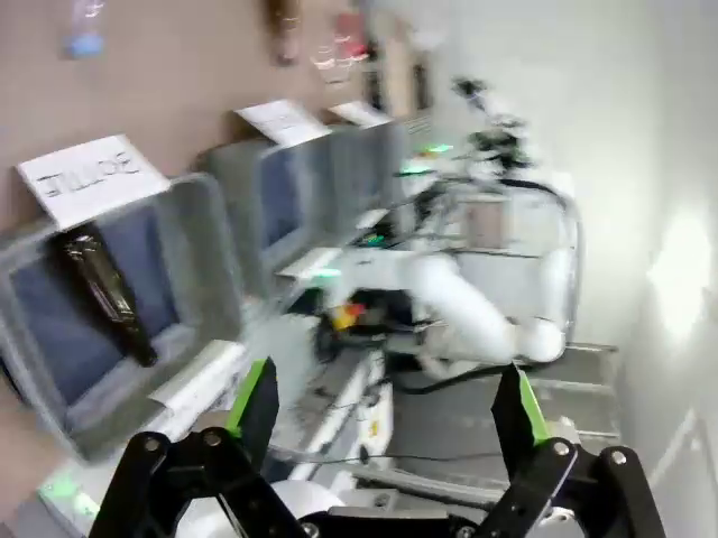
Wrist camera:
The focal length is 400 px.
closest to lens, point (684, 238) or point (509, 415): point (509, 415)
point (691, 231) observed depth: 2.1 m
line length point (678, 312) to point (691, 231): 0.6 m
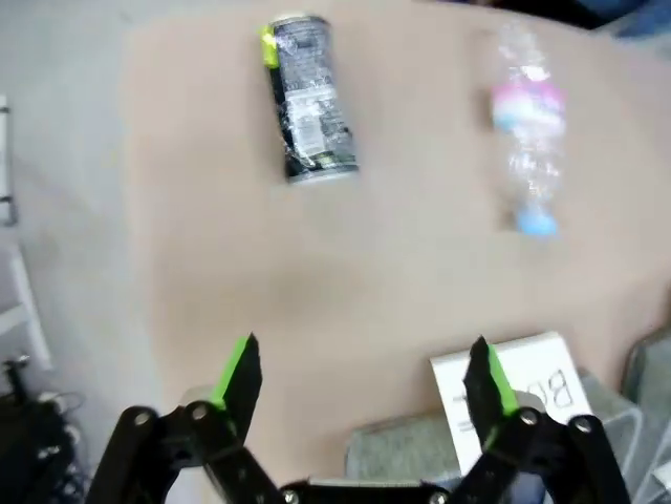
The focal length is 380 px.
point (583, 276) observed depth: 0.3 m
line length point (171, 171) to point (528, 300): 0.3 m
